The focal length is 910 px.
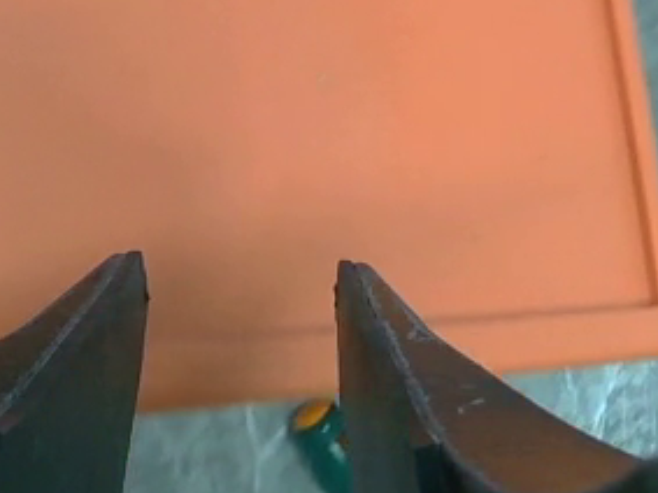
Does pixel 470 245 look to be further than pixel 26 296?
Yes

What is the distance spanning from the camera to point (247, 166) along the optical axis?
228mm

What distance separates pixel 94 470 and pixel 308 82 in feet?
0.49

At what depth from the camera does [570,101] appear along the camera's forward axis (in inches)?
11.12

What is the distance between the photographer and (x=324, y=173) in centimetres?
23.8

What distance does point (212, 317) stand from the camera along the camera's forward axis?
0.714ft

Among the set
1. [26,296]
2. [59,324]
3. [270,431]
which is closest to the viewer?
[59,324]

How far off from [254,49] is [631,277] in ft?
0.44

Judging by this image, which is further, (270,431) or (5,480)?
(270,431)

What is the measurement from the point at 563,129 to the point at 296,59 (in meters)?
0.09

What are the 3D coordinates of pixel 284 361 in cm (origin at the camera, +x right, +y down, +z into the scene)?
(-1.1, 2.8, 22.4)

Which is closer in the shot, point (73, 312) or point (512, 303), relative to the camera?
point (73, 312)

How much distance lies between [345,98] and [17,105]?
86mm

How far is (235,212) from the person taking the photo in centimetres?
22.5

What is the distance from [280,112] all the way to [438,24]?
0.199ft

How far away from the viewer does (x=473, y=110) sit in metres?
0.26

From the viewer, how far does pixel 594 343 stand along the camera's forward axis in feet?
0.88

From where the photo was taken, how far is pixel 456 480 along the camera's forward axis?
2.64 inches

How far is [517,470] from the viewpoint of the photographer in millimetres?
71

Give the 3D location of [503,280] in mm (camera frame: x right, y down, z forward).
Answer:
(48, 9, 260)

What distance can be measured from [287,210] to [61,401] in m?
0.14

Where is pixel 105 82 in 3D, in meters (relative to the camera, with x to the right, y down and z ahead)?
(-0.054, -0.039, 0.213)

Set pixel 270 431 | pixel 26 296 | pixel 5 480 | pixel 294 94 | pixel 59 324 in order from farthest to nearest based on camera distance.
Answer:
pixel 270 431, pixel 294 94, pixel 26 296, pixel 59 324, pixel 5 480
